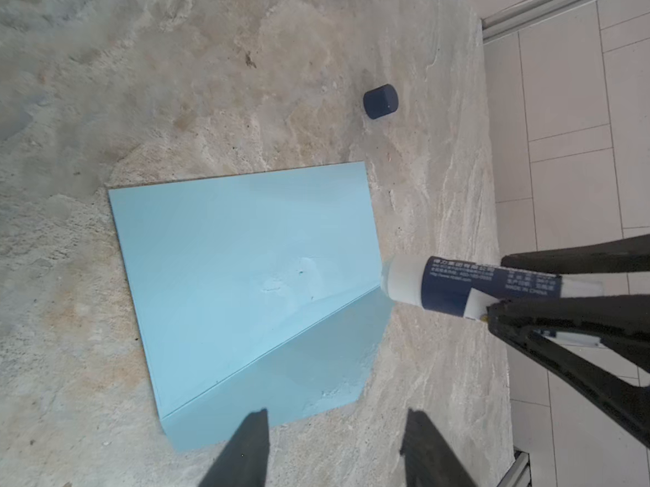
If you number the objects in this photo along a horizontal line so that the small dark blue cap at (379,98) gets a larger number than the light blue envelope, do you start counting from the left or right?

left

If this photo were printed on thin paper and held up to a light, would the small dark blue cap at (379,98) look to the left or right of the light blue envelope when seen from the front?

right

Cropping in from just one edge, from which edge, bottom or top, would the small dark blue cap at (379,98) survive longer than the light blue envelope?

bottom

